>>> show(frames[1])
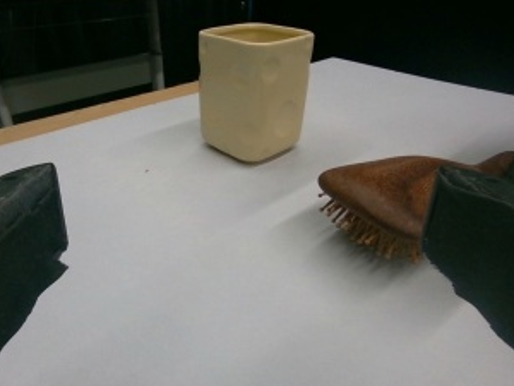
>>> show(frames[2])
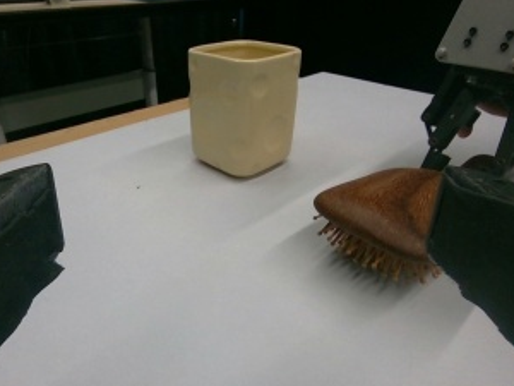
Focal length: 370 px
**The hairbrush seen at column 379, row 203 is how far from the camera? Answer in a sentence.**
It's 24.4 centimeters away.

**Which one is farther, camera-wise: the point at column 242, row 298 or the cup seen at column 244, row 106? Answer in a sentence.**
It would be the cup seen at column 244, row 106.

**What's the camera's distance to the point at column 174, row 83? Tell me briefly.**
Somewhere near 203.5 centimeters.

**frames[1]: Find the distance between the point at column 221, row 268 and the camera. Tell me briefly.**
Maybe 23.7 centimeters.

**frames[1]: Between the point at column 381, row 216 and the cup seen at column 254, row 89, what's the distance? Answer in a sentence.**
I get 14.5 centimeters.

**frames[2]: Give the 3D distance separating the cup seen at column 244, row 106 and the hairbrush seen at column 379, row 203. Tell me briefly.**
approx 13.5 centimeters

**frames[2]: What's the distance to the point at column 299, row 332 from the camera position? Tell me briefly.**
Around 20.9 centimeters.

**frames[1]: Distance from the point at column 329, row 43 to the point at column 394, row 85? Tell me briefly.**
Approximately 67.7 centimeters.

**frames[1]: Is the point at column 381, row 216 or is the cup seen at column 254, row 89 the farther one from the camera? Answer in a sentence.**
It would be the cup seen at column 254, row 89.

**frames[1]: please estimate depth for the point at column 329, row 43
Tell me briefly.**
Looks like 119.7 centimeters.

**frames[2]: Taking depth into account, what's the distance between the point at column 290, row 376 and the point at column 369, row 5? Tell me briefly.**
Close to 105.4 centimeters.

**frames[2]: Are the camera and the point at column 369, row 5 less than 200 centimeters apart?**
yes

